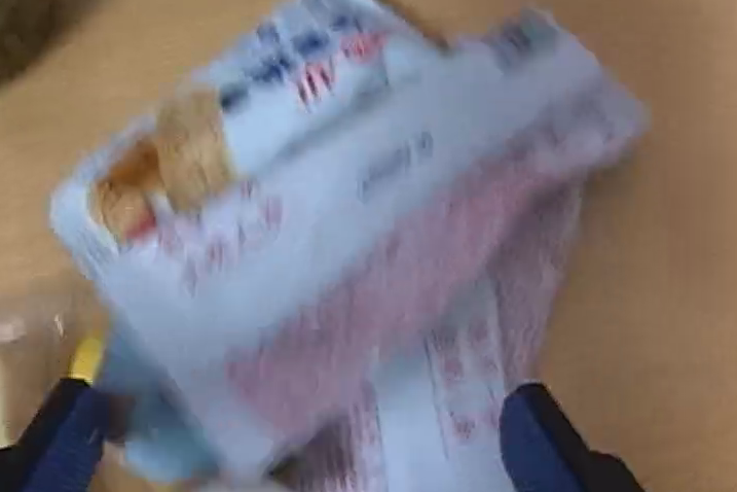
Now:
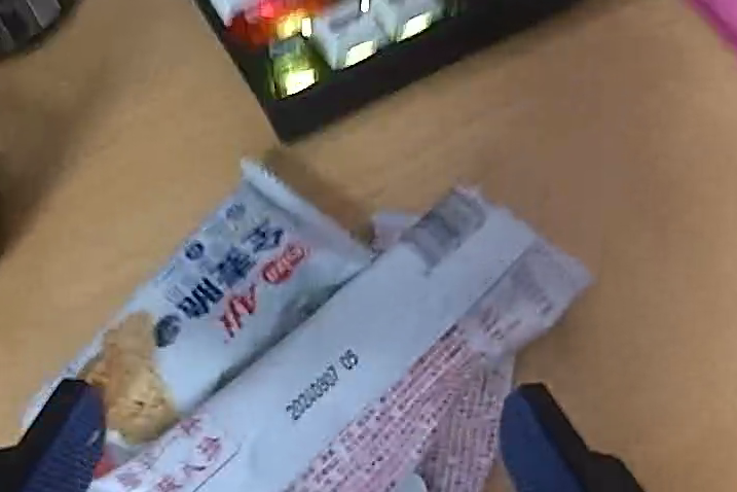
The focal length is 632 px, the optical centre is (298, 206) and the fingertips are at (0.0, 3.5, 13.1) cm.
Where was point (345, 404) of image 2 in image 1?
[417, 188]
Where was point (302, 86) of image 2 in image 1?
out of view
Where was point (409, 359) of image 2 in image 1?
[482, 153]
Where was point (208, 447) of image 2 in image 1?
[266, 213]
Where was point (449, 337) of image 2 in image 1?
[521, 138]
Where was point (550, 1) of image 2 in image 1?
out of view
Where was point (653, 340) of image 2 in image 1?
[705, 201]
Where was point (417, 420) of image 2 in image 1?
[492, 215]
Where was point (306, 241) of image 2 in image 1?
[386, 32]
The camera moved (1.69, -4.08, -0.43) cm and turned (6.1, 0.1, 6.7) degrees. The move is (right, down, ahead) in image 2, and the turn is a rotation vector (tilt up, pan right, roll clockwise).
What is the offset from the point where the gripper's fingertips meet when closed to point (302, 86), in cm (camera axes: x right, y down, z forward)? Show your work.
Same point in image 1: out of view, so can't triangulate
Depth ≈ 21.0 cm
Right of the camera = (x − centre x) × depth ÷ focal length = (302 − 298) × 21.0 ÷ 632 = 0.1 cm
Down from the camera = (y − centre y) × depth ÷ focal length = (86 − 206) × 21.0 ÷ 632 = -4.0 cm
From the fingertips = (right, down, depth) − fingertips = (0.1, -4.0, 21.0) − (0.0, 3.5, 13.1) = (0.1, -7.5, 7.9) cm
Between the fingers? no
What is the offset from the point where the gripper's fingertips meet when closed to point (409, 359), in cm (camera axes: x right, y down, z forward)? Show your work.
Same point in image 1: (482, 153)
Lens distortion: small
Without the rotation = (482, 153) rotated by (-6.1, -0.1, -6.7) degrees = (476, 199)
Shift in y = 199 − 359 = -160 px
Pixels from centre = 199 − 206 = -7 px
Depth = (focal length × move down − pixels from centre × move ahead) ÷ shift = (632 × (-4.08) − (-7) × (-0.43)) ÷ (-160) = (-2578.56 − 3.01) ÷ (-160) = -2581.57 ÷ (-160) = 16.1 cm
Right of the camera = (x − centre x) × depth ÷ focal length = (409 − 298) × 16.1 ÷ 632 = 2.8 cm
Down from the camera = (y − centre y) × depth ÷ focal length = (359 − 206) × 16.1 ÷ 632 = 3.9 cm
From the fingertips = (right, down, depth) − fingertips = (2.8, 3.9, 16.1) − (0.0, 3.5, 13.1) = (2.8, 0.4, 3.0) cm
Between the fingers? no
